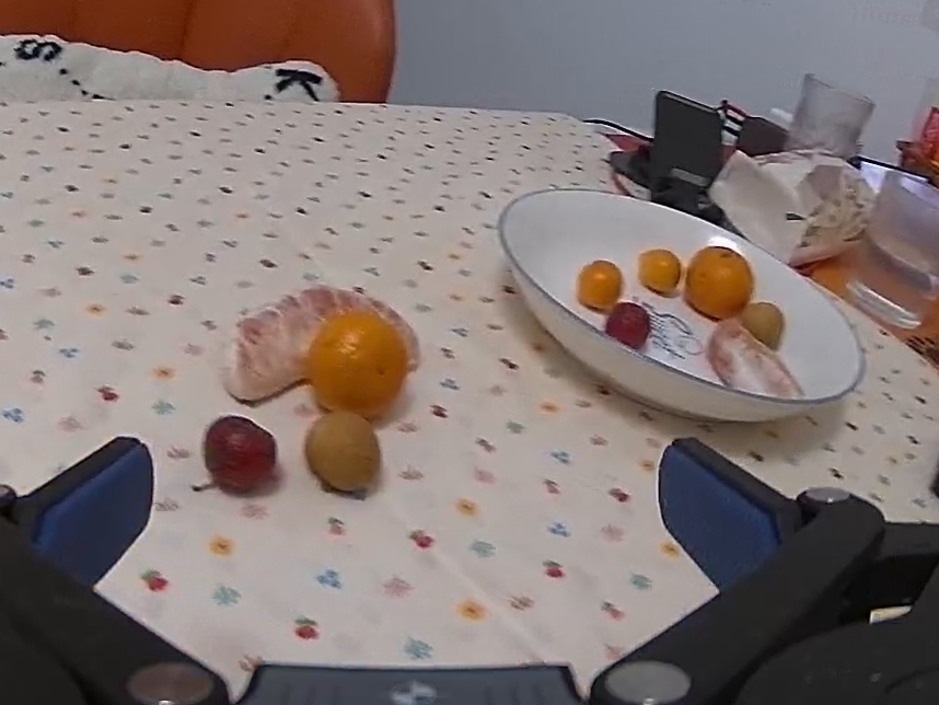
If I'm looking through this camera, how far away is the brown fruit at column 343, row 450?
10 in
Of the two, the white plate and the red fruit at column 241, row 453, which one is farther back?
the white plate
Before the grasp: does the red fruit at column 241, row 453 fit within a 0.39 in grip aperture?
no
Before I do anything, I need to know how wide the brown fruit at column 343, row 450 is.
1 in
